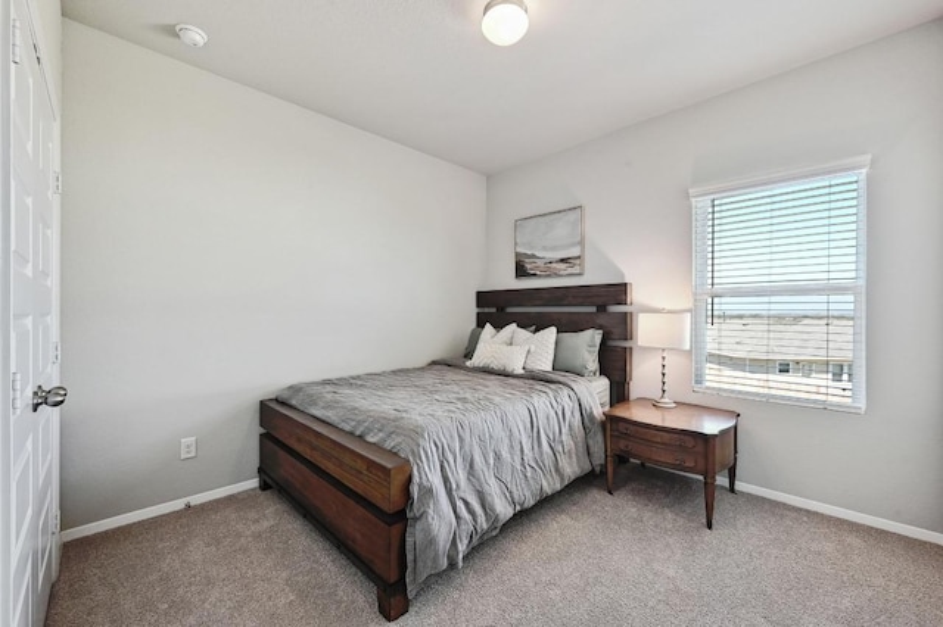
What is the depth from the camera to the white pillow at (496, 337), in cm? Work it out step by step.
Opposite edges: (474, 352), (516, 324)
Real span across the view ~ 43.6 cm
Span in the image = sqrt((516 - 474)**2 + (352 - 324)**2) = 50 px
Focal length ~ 410 px
Distance from the camera = focal length * real span / span in the image = 410 * 43.6 / 50 = 357.5 cm
